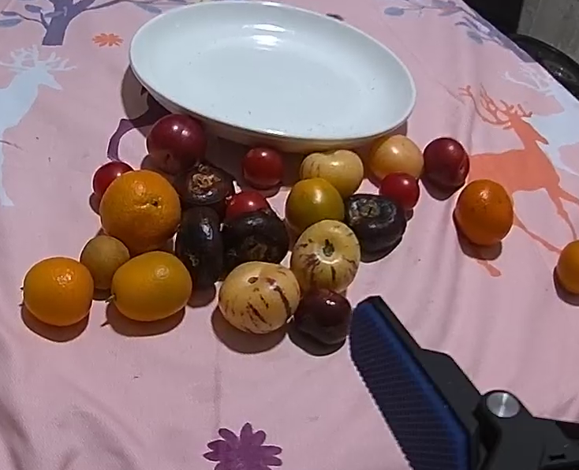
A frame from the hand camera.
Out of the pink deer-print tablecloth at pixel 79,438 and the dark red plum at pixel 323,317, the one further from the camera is the dark red plum.
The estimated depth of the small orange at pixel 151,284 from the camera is 232 mm.
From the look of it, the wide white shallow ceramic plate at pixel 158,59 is 403 mm from the camera.
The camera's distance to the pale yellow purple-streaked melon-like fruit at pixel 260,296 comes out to 233 mm.
